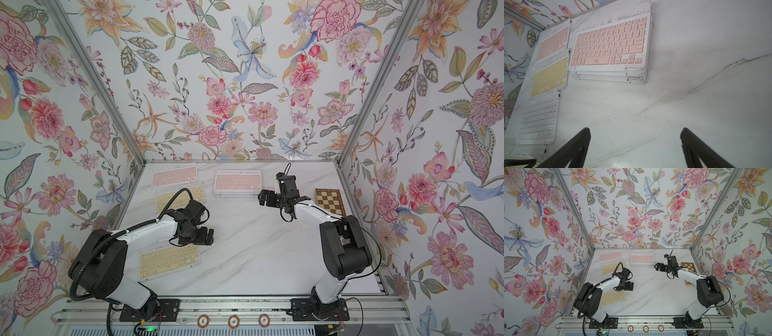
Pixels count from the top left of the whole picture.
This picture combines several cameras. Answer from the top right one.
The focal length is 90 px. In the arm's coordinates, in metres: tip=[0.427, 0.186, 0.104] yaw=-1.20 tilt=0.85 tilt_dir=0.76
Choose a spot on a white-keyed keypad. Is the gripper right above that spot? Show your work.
White-keyed keypad: at (537, 119)
Going straight down, the gripper lands at: (655, 124)
Gap right in the image ≈ -0.426 m
Gap up in the image ≈ -0.004 m
Image right, in the arm's axes = (cos(yaw), sin(yaw)) = (cos(-1.20), sin(-1.20)) = (0.362, -0.932)
Image up, in the arm's axes = (-sin(yaw), cos(yaw)) = (0.932, 0.362)
Move = gap right × image right + gap up × image up = -0.426 × (0.362, -0.932) + (-0.004) × (0.932, 0.362) = (-0.158, 0.396) m
Goal = tip + move = (0.427, 0.186) + (-0.158, 0.396) = (0.269, 0.582) m
Length of the move = √((-0.158)² + 0.396²) = 0.426 m
Lined up (within 0.02 m)? 0.426 ≥ 0.02, so no
